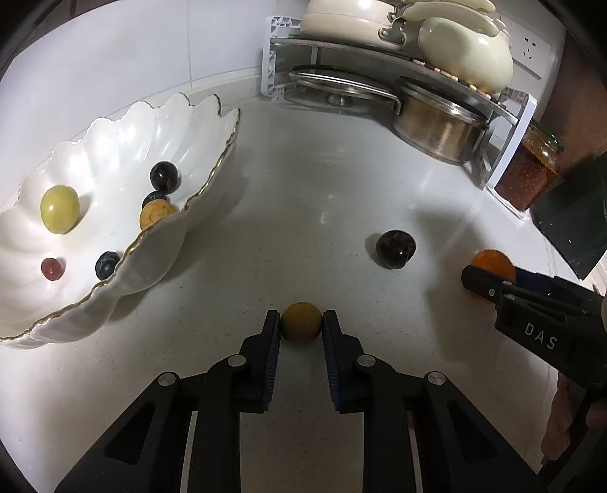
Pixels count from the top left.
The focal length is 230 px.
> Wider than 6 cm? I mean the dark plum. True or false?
false
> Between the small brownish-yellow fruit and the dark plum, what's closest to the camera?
the small brownish-yellow fruit
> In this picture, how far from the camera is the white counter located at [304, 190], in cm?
20.2 cm
